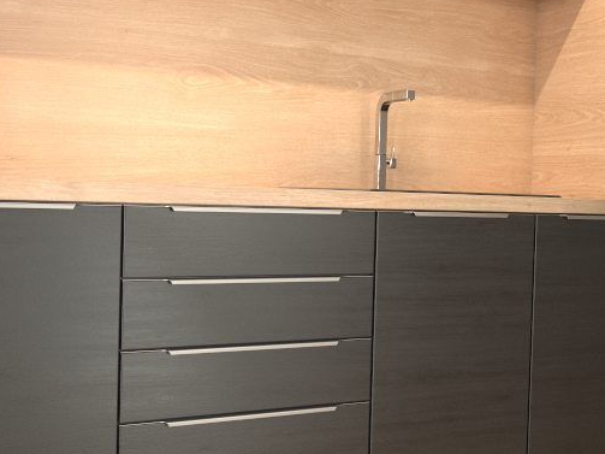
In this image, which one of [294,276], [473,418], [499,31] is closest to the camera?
[294,276]

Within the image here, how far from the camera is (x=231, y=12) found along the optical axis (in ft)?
9.92

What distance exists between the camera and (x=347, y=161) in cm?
321

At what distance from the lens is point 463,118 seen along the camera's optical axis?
3408mm

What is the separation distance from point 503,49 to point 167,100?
1.17m

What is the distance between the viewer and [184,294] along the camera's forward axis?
2357 mm

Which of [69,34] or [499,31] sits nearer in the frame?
[69,34]

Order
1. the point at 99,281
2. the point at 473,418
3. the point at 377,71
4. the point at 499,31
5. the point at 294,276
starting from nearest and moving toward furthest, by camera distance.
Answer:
the point at 99,281, the point at 294,276, the point at 473,418, the point at 377,71, the point at 499,31

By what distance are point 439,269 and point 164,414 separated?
776mm

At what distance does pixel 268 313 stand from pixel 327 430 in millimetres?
326

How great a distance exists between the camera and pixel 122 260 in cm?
230

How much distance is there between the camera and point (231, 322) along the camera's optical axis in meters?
2.41

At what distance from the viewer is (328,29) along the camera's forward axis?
317cm

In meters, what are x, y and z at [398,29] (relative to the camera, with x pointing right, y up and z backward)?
(0.30, 0.61, -3.28)

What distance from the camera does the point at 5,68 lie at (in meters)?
2.75

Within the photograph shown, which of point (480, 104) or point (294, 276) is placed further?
point (480, 104)

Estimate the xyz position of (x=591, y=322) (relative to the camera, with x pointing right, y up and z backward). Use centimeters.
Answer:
(81, -27, -292)

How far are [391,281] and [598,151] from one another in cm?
104

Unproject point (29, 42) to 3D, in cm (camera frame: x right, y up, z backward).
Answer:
(-68, 46, -278)

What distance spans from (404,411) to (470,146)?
1107 millimetres

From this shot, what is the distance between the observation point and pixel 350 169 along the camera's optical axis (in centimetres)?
322

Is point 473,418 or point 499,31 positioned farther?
point 499,31

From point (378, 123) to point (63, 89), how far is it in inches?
35.3
